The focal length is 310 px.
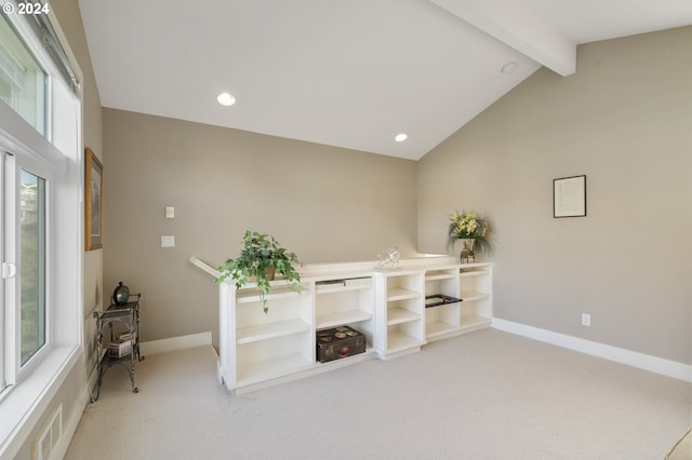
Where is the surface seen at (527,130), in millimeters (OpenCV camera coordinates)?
(2017, -1114, 3484)

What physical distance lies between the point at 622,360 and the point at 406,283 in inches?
78.4

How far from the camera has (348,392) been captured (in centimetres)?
228

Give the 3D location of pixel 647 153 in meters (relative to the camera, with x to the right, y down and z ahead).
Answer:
(2.57, -0.65, 2.67)

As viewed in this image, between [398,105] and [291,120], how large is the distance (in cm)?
121

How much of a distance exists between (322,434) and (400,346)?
130 centimetres

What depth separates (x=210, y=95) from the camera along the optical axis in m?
2.92

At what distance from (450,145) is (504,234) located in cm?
146

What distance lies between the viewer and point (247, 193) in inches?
138

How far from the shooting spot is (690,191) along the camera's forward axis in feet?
8.04

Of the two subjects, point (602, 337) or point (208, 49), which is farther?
point (602, 337)

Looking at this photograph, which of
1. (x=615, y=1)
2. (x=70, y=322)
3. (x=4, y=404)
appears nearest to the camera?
(x=4, y=404)

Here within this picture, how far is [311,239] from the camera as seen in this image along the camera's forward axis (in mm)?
3920

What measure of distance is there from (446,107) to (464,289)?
7.36ft

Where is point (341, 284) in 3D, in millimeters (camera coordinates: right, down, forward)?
(-43, 478, 2736)

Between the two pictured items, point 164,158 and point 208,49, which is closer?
point 208,49

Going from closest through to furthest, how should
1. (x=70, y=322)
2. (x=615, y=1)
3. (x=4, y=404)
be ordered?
1. (x=4, y=404)
2. (x=70, y=322)
3. (x=615, y=1)

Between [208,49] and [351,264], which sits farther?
[351,264]

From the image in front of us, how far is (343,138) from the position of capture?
13.1 feet

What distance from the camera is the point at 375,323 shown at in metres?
2.89

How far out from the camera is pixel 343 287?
272cm

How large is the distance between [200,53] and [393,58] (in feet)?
5.36

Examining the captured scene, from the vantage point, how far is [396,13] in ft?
7.98
